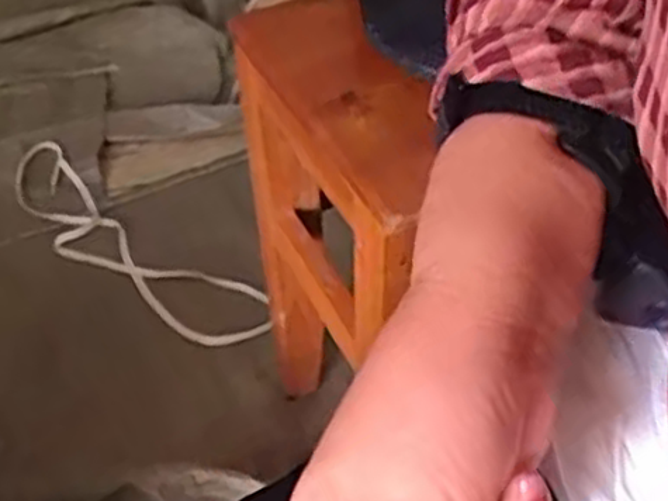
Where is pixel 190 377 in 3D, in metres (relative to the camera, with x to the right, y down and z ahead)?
(-0.148, 0.131, 0.983)

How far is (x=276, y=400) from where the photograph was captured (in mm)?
959

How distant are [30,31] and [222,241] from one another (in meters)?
0.590

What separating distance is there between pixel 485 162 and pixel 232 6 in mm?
1262

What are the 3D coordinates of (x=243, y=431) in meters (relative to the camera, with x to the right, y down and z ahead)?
(-0.086, 0.174, 0.917)

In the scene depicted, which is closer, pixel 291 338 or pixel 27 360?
pixel 291 338

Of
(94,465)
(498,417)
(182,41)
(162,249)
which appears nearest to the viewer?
(498,417)

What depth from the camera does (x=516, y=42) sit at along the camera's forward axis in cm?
32.8

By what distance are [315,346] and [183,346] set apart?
194 mm

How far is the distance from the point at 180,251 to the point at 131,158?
7.92 inches

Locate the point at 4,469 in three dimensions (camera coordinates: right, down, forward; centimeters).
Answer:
(-29.8, 19.8, 87.2)

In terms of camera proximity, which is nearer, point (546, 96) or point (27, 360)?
point (546, 96)

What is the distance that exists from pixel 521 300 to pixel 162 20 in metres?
1.261

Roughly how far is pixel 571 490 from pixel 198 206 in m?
0.868

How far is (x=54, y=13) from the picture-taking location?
150.2cm

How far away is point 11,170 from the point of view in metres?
1.239

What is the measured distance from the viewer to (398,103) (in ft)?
1.953

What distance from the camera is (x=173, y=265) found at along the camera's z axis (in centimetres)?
110.4

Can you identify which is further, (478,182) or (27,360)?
(27,360)

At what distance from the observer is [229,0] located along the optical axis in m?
1.504

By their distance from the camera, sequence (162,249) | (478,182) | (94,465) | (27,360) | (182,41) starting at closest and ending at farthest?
(478,182), (94,465), (27,360), (162,249), (182,41)

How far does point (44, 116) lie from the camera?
4.263 feet

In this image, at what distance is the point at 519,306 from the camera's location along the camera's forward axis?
282 mm
